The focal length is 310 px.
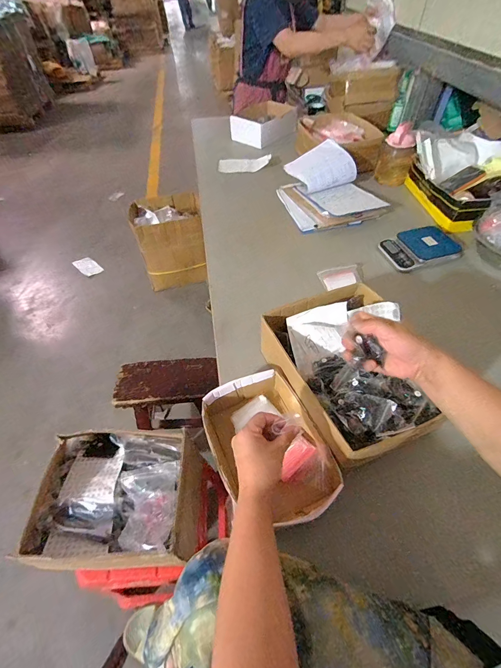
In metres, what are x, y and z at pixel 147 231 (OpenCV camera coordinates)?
(-0.630, -0.627, 1.913)

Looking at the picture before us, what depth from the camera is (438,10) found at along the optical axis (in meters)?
1.271

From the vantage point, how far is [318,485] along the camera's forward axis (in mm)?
530

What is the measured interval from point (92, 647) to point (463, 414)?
1.390m

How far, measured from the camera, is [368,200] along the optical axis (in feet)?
3.746

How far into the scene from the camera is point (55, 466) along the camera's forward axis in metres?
0.721

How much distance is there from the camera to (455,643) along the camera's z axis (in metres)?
0.377

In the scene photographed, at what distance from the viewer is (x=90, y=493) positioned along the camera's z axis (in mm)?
679

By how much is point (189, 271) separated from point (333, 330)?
161.7 centimetres

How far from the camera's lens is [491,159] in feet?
3.503

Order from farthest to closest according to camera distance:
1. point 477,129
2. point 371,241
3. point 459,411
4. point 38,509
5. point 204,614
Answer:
point 477,129
point 371,241
point 38,509
point 459,411
point 204,614

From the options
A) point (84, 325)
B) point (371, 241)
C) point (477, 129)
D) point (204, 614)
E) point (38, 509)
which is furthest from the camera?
point (84, 325)

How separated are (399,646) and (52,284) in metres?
2.824

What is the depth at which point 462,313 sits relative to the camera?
0.852 meters

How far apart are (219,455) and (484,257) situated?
963 millimetres

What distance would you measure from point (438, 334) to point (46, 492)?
1045 millimetres

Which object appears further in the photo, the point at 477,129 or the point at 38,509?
the point at 477,129

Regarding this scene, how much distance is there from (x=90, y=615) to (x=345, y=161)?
1.848 metres

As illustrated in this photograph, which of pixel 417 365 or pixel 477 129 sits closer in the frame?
pixel 417 365

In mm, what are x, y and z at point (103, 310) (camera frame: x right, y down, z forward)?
(-1017, -163, 2169)

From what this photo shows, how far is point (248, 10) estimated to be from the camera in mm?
1564

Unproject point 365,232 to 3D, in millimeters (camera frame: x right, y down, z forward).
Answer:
(383, -338, 1044)

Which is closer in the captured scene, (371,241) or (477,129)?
(371,241)
